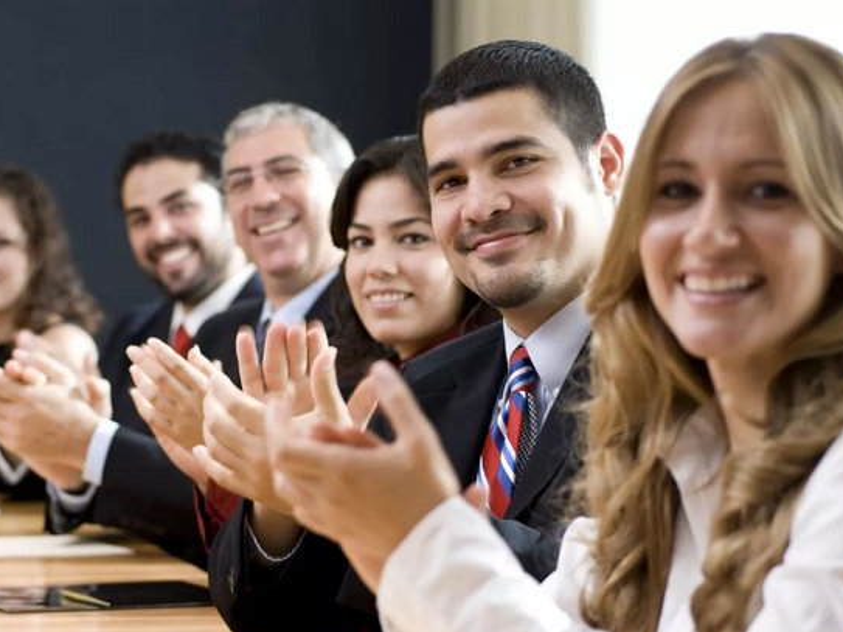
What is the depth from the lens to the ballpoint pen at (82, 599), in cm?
223.4
